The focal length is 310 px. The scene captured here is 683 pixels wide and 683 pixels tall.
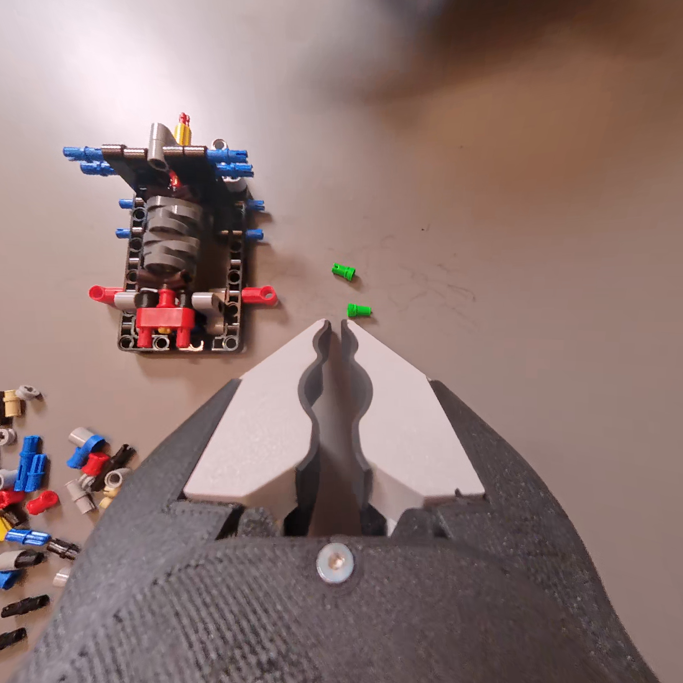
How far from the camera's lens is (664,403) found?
15.5 cm

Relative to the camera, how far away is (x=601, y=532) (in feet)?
0.47

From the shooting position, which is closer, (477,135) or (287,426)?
(287,426)

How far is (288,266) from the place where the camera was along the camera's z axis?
16.1 centimetres

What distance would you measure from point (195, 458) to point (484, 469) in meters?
0.07

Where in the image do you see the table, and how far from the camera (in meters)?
[487, 183], 0.171 meters

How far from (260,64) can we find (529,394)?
0.23 metres

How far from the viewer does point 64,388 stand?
0.484ft

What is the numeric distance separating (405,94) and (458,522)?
210 millimetres

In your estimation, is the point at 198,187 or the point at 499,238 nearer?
the point at 198,187

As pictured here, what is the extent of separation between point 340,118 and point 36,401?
0.21m

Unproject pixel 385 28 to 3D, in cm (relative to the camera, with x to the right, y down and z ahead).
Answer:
(2.5, -17.9, 18.4)

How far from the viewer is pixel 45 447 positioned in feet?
0.47

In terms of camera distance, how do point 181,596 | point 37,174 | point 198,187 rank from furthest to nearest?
point 37,174, point 198,187, point 181,596

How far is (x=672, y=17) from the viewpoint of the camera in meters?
0.19

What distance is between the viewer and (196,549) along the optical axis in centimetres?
5.0

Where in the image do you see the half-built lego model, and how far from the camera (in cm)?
(184, 242), 13.2 cm

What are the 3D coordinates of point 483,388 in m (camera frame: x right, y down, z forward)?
(0.071, 0.024, 0.154)

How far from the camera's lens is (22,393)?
0.14 m
